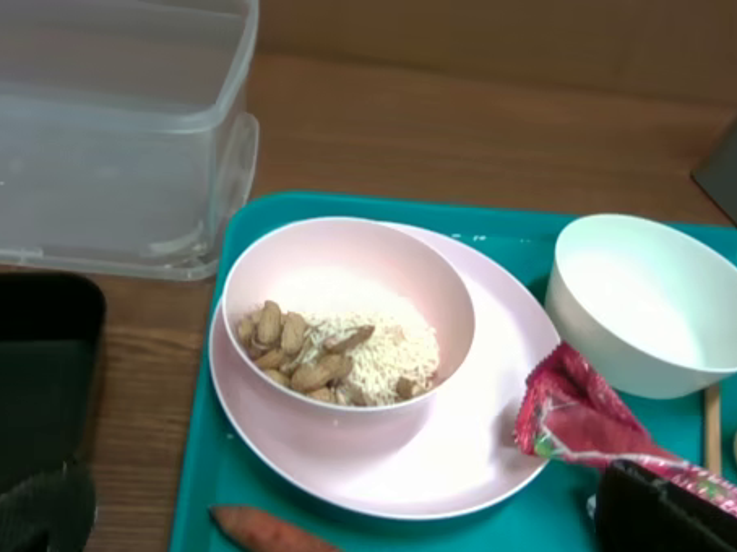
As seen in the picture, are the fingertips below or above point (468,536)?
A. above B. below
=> A. above
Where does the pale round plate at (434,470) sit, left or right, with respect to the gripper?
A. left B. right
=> B. right
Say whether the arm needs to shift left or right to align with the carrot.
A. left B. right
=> A. left
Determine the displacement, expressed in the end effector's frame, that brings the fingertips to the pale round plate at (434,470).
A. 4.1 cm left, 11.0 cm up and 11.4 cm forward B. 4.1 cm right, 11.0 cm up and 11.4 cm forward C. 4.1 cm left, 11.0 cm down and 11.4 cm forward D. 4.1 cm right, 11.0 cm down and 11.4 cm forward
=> D. 4.1 cm right, 11.0 cm down and 11.4 cm forward
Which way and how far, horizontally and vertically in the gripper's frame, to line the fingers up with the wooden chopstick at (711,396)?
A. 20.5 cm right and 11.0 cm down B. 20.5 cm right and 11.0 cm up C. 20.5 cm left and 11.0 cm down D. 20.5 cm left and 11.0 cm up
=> A. 20.5 cm right and 11.0 cm down
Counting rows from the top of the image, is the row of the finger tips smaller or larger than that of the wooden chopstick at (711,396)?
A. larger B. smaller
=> A. larger
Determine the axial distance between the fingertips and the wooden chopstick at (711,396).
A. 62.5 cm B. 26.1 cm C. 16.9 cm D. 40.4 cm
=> C. 16.9 cm
